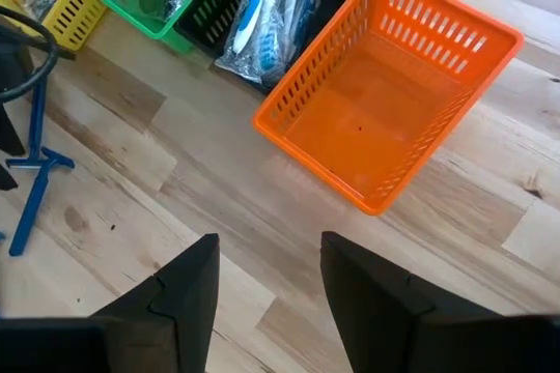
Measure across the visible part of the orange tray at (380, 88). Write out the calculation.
True size ≈ 11.1 cm
Edge pixels: (324, 29), (449, 131)
Size in pixels = sqrt((449 - 324)^2 + (131 - 29)^2) = 161 px
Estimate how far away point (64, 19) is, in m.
0.323
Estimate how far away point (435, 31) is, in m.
0.251
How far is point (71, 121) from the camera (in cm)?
35.4
